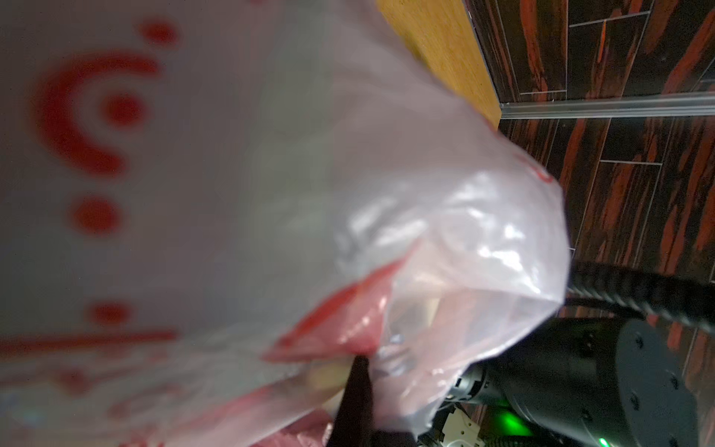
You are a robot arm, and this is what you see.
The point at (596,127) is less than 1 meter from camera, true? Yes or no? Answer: yes
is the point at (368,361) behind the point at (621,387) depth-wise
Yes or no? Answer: no
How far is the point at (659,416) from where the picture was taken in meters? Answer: 0.112 meters
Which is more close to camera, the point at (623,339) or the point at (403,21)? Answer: the point at (623,339)
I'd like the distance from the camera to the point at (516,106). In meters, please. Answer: 0.765 meters
